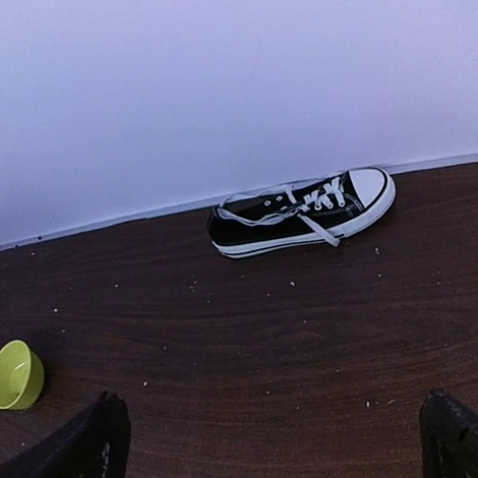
<question>Along the gripper's pointing direction, would the shoe @ (336, 207) lie beyond a 0.21 m advance? Write 1 for yes and 0 for no.</question>
<answer>1</answer>
<question>How far is the shoe @ (336, 207) laterally from where the fingertips are?</question>
<answer>right by 0.083 m</answer>
